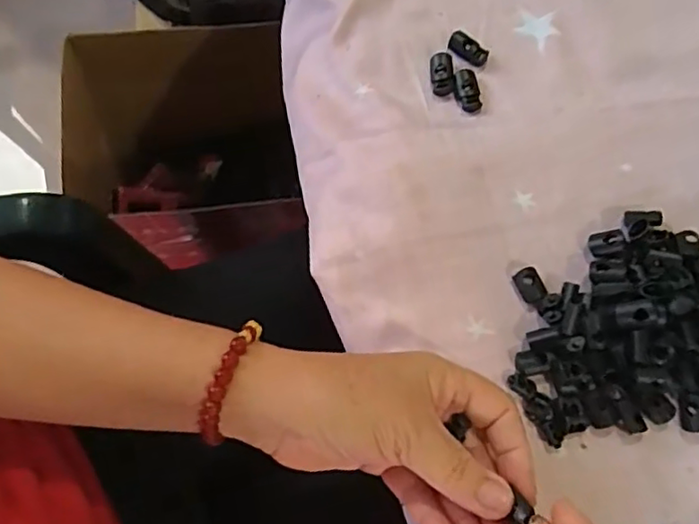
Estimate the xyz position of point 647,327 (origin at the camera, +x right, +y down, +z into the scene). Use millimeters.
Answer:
(162, 36, 334)

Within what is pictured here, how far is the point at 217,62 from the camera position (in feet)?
2.294

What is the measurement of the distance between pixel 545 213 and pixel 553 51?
12.6 cm

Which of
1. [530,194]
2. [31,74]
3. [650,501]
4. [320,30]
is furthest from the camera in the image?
[31,74]

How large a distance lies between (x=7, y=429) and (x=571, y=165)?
1.215 ft

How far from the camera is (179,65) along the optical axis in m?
0.697

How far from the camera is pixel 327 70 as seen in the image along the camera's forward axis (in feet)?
1.415

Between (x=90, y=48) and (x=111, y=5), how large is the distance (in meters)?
0.530

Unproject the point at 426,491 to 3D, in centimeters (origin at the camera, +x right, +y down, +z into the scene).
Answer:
(3.9, 11.5, 30.8)

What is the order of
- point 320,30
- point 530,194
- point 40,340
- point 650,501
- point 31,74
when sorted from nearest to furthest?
point 40,340 < point 650,501 < point 530,194 < point 320,30 < point 31,74

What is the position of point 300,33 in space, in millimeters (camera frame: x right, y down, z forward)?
(-37, -172, 463)

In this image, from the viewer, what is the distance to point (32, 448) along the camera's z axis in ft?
1.095

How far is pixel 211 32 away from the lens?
0.654 metres

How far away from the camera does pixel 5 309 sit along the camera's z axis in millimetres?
286

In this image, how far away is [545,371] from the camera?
34.3 centimetres

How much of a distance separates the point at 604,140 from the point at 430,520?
0.862ft

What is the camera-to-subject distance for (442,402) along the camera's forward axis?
302 millimetres

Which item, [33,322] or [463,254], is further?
[463,254]

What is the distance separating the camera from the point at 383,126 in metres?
0.392

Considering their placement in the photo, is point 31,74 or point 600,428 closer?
point 600,428

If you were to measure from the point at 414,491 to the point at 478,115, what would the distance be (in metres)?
0.240

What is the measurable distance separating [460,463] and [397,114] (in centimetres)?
22.0
